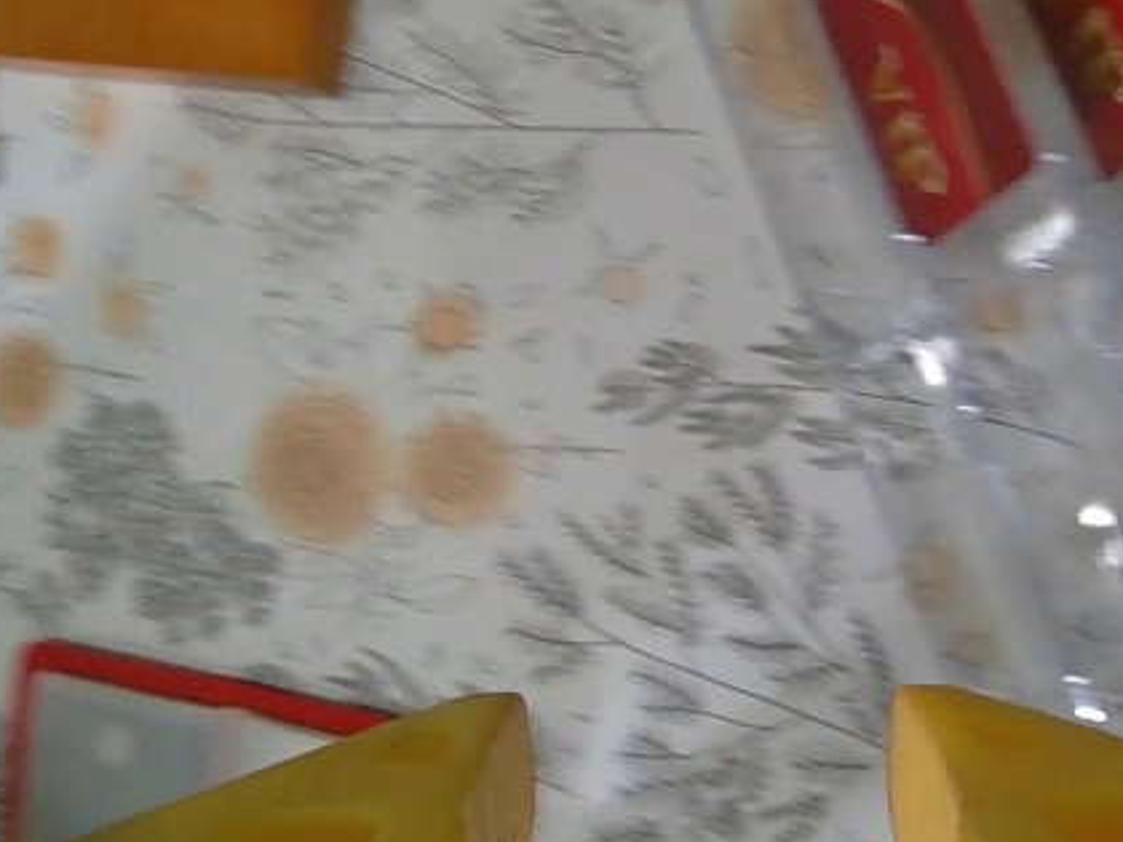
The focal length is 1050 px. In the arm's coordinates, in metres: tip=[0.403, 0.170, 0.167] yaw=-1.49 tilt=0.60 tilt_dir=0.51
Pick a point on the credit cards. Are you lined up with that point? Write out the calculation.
Credit cards: pixel (905, 76)
Spot straight below the gripper: (888, 559)
Offset right in the image ~ 0.012 m
Offset up in the image ~ 0.093 m
Image right, in the arm's axes = (cos(yaw), sin(yaw)) = (cos(-1.49), sin(-1.49)) = (0.081, -0.997)
Image up, in the arm's axes = (-sin(yaw), cos(yaw)) = (0.997, 0.081)
Move = offset right * image right + offset up * image up = 0.012 * (0.081, -0.997) + 0.093 * (0.997, 0.081) = (0.094, -0.004) m
Goal = tip + move = (0.403, 0.170) + (0.094, -0.004) = (0.497, 0.166) m
Length of the move = sqrt(0.094**2 + (-0.004)**2) = 0.094 m
Lined up (within 0.02 m)? 0.094 >= 0.02, so no
